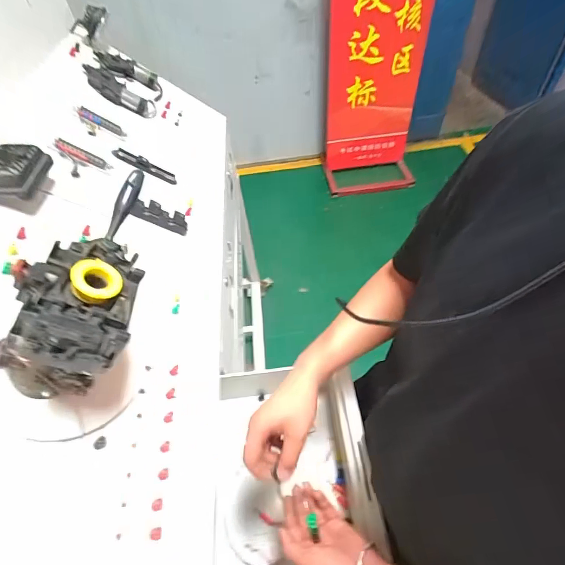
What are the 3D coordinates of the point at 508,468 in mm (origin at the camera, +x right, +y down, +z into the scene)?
(154, 126, 249)

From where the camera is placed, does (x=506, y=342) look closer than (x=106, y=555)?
Yes

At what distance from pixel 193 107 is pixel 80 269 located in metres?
0.96

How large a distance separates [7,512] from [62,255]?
280mm

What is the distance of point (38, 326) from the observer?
32.9 cm

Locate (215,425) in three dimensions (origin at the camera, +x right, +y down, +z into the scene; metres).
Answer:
(-0.133, 0.284, 0.744)

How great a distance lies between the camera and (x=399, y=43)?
2388 millimetres

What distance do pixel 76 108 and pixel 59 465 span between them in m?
0.71

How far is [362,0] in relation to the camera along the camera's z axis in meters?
1.88

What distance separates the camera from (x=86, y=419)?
486 mm

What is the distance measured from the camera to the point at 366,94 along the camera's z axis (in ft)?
7.91

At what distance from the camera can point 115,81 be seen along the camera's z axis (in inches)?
36.99

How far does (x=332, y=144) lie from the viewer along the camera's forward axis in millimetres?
2495

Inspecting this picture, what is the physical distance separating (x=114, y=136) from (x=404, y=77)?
232.2 centimetres

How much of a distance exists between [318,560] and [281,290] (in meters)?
1.57

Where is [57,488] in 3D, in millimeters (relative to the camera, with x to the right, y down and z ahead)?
(-259, 238, 438)

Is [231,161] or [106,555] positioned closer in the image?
[106,555]

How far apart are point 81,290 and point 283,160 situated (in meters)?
2.63

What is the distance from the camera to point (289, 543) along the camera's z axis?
19.38 inches

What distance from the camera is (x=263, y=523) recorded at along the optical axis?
0.64m

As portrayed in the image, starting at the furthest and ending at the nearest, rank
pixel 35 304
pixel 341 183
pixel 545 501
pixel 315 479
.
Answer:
pixel 341 183 → pixel 315 479 → pixel 35 304 → pixel 545 501

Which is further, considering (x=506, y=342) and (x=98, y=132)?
(x=98, y=132)

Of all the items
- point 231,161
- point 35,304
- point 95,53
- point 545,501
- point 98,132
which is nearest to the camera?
point 545,501
